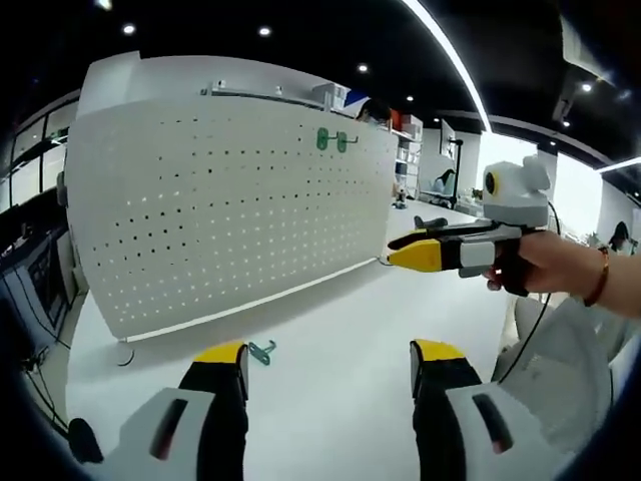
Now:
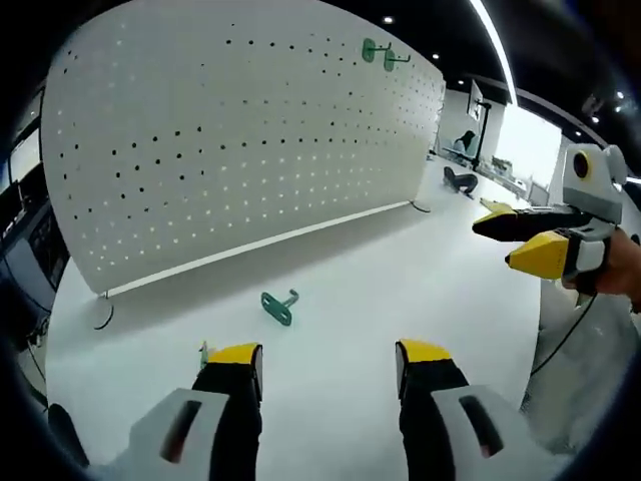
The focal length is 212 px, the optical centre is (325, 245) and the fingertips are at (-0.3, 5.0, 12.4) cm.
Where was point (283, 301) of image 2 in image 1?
[263, 348]
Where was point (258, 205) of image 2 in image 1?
[242, 266]
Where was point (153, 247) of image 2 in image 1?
[164, 306]
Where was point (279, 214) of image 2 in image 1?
[260, 272]
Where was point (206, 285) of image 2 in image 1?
[204, 337]
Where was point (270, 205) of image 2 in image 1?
[252, 266]
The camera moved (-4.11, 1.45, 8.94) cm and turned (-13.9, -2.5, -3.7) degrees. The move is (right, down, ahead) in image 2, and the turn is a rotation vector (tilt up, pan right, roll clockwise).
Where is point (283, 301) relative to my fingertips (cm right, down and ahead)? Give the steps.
Same point in image 1: (263, 348)
Lens distortion: too large to triangulate
Depth by eye ~ 23.5 cm
Right of the camera ~ -4.8 cm
Down from the camera ~ 6.4 cm
Offset = (right, down, depth) - fingertips = (-4.8, 6.4, 23.5) - (-0.3, 5.0, 12.4) = (-4.5, 1.4, 11.1) cm
Between the fingers? no
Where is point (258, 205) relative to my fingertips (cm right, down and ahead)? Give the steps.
Same point in image 1: (242, 266)
Lens distortion: too large to triangulate
Depth by eye ~ 27.5 cm
Right of the camera ~ -9.0 cm
Down from the camera ~ -5.4 cm
Offset = (right, down, depth) - fingertips = (-9.0, -5.4, 27.5) - (-0.3, 5.0, 12.4) = (-8.7, -10.4, 15.1) cm
Between the fingers? no
